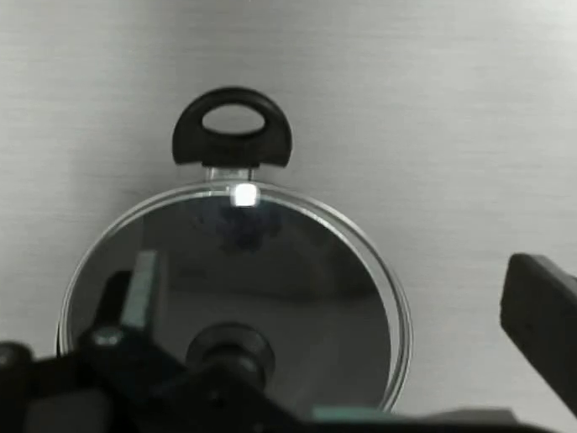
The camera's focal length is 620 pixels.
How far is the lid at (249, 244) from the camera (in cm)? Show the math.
Physical span ≈ 19.3 cm
Endpoints: (127, 211), (399, 286)
Span in the image = √((399 − 127)² + (286 − 211)²) = 282 px
Distance from the camera = focal length × physical span ÷ span in the image = 620 × 19.3 ÷ 282 = 42.4 cm
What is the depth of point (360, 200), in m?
0.540
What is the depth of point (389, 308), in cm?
43.0
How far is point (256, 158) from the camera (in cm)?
41.1
